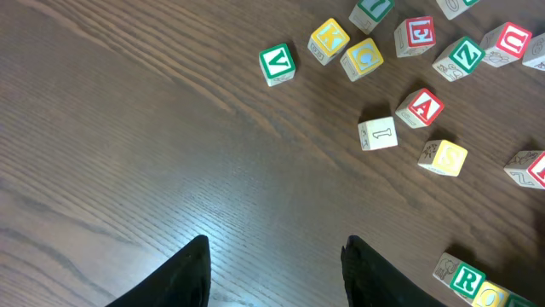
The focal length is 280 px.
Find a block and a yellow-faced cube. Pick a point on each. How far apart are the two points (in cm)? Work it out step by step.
Block: at (329, 38), depth ≈ 28.3 cm
Yellow-faced cube: at (444, 156), depth ≈ 28.3 cm
Difference in the image plane ≈ 16.9 cm
Depth difference = 28.3 - 28.3 = 0.0 cm
Distance = √(difference in the image plane² + depth difference²) = √(16.9² + 0.0²) = 16.9 cm
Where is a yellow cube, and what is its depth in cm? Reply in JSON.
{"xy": [492, 295], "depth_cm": 28.3}
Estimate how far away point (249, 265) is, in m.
0.31
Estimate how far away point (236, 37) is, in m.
0.31
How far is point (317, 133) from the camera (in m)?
0.31
